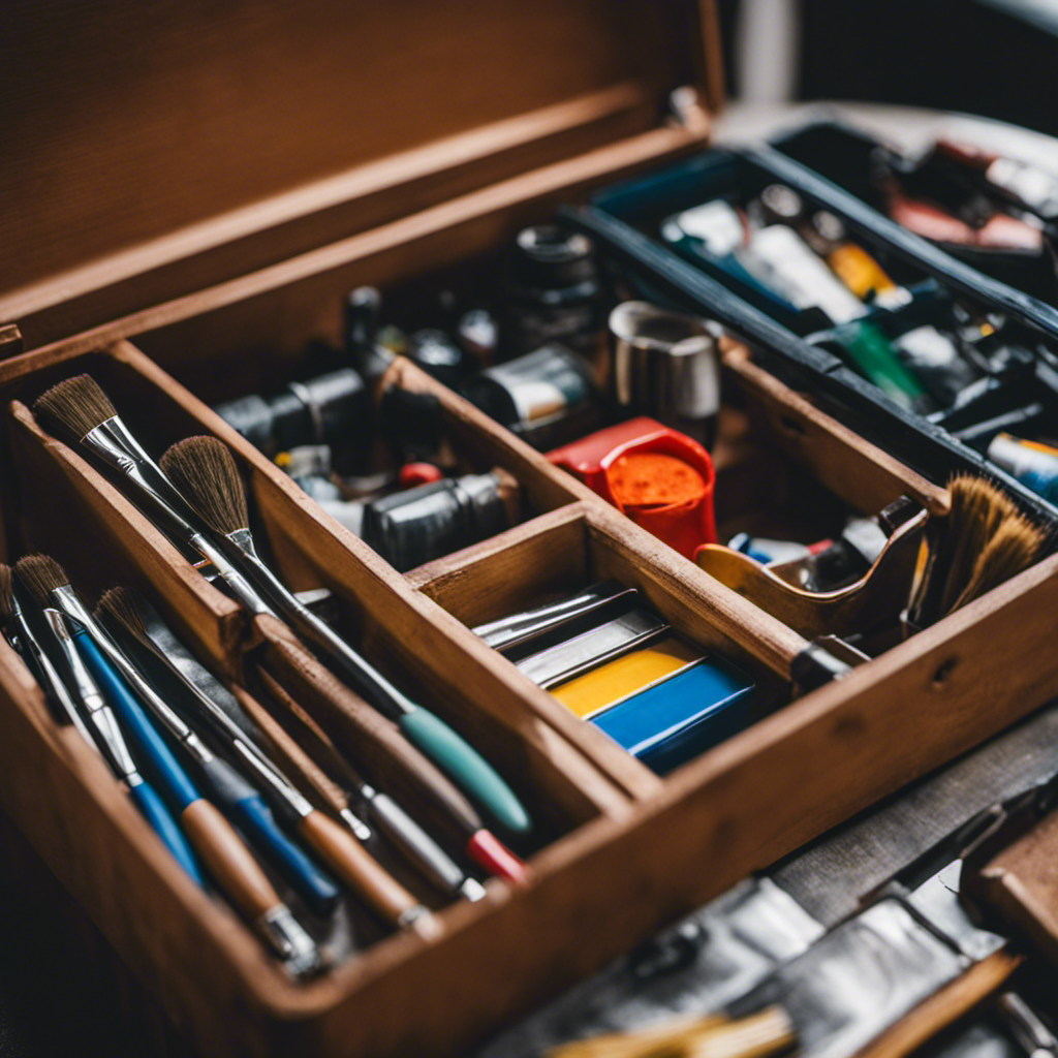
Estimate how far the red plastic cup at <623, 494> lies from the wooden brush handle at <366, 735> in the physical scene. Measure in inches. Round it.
6 inches
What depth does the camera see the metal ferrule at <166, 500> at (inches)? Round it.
23 inches
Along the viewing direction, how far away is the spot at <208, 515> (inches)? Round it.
23 inches
